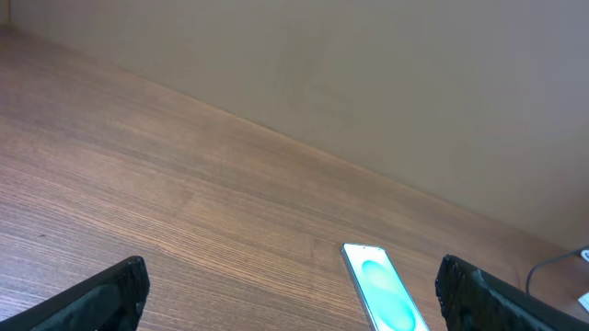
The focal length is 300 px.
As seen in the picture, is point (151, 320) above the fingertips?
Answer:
No.
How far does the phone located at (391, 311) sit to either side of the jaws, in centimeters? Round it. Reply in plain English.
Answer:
For the fingers to line up with the phone located at (391, 311), the hand should shift 11 centimeters to the right.
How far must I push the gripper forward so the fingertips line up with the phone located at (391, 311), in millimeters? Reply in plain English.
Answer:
Looking down the gripper's axis, the fingertips are behind the phone located at (391, 311) by 156 millimeters.
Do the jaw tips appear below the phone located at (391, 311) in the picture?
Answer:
No.
